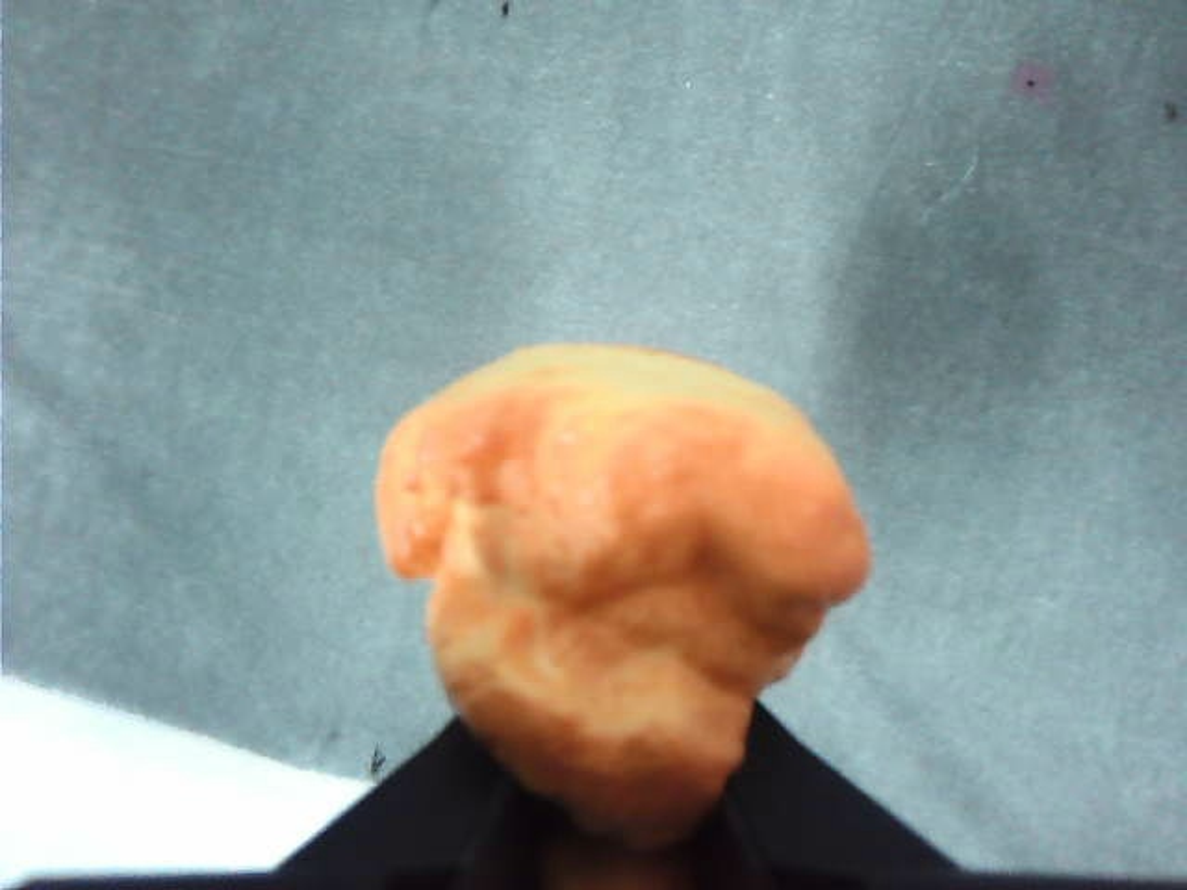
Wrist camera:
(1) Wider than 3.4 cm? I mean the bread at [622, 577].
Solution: yes
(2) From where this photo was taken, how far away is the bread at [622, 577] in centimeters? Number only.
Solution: 7.2
